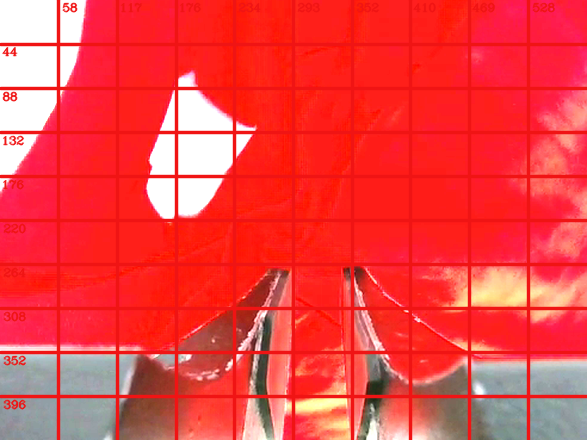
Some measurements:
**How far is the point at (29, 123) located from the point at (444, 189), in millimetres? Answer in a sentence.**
I'd say 111 mm.

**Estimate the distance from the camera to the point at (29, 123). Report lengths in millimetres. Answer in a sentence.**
I'd say 115 mm.

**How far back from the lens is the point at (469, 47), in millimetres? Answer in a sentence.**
The point at (469, 47) sits about 119 mm away.

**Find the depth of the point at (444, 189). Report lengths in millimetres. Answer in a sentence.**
I'd say 136 mm.

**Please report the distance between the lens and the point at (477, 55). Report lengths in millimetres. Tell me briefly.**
About 120 mm from the camera.

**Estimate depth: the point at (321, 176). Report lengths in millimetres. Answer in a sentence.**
Its depth is about 129 mm.

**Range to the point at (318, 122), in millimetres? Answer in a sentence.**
It's 122 mm away.

